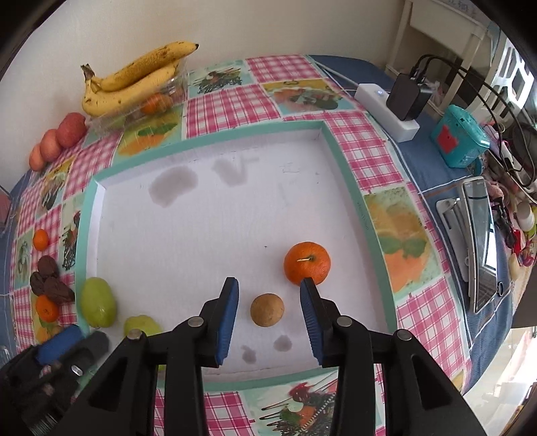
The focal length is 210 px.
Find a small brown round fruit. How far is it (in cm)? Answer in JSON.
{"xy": [266, 310], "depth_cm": 13.8}
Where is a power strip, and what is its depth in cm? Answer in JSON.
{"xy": [383, 108], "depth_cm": 22.1}
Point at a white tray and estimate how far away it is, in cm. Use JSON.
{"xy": [208, 217], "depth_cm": 18.5}
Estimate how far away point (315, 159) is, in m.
0.206
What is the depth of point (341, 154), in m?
0.177
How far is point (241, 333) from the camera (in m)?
0.151
